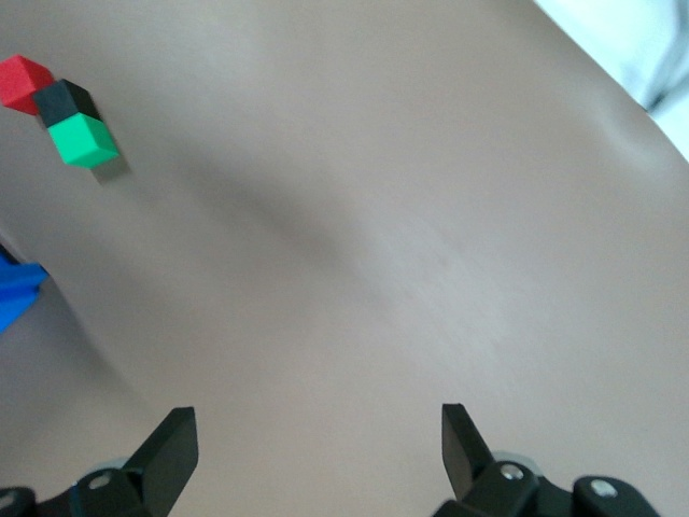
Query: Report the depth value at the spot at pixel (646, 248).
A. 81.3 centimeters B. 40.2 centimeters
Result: B
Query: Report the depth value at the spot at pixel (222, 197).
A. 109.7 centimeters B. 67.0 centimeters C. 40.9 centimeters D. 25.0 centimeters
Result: C
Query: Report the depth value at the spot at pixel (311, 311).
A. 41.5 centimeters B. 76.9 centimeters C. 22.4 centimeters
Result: A
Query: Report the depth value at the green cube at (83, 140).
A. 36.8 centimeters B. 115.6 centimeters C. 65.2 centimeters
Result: A
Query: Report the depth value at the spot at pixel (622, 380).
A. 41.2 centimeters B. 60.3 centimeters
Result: A
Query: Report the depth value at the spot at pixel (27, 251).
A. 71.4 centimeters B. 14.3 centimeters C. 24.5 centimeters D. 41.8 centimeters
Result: D
